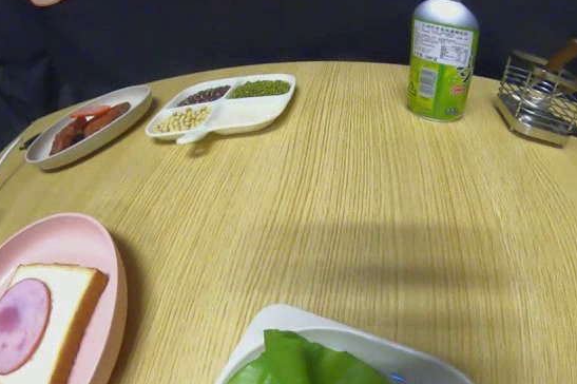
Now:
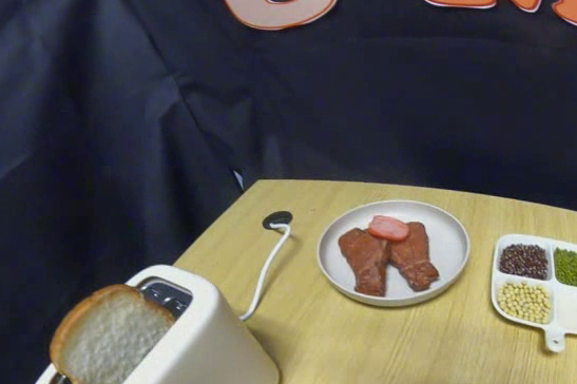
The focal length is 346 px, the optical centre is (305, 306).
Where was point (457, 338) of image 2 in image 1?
[110, 169]
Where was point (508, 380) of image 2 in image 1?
[143, 186]
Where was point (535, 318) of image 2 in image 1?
[184, 128]
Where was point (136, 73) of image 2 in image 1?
out of view
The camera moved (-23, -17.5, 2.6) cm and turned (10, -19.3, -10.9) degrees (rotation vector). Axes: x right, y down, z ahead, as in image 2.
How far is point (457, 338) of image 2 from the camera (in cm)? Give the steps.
Same point in image 1: (110, 169)
Lens distortion: too large to triangulate
Estimated depth ≈ 35.1 cm
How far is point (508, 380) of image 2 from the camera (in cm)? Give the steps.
Same point in image 1: (143, 186)
Lens distortion: too large to triangulate
Estimated depth ≈ 29.9 cm
